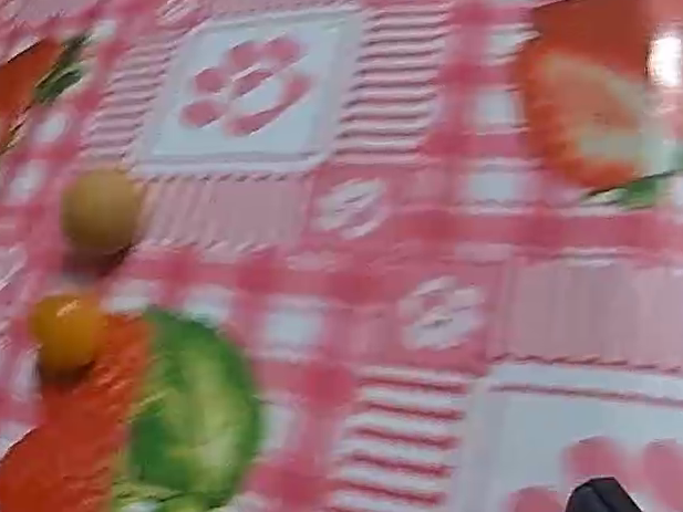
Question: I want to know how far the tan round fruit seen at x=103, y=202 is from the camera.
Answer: 20 cm

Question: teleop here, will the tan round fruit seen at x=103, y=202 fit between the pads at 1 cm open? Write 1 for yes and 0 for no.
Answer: 0

